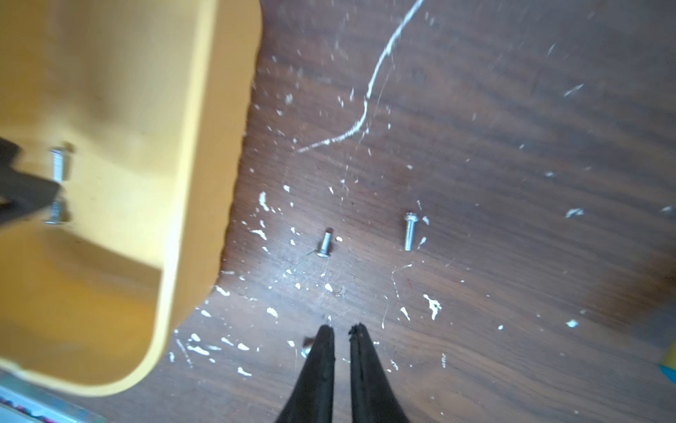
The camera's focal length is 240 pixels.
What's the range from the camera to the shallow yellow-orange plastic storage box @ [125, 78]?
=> That's 161 millimetres.
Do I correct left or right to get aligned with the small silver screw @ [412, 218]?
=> That's right.
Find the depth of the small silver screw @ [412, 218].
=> Looks like 157 millimetres.
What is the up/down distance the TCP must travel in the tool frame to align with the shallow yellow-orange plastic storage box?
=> A correction of 89 millimetres up.
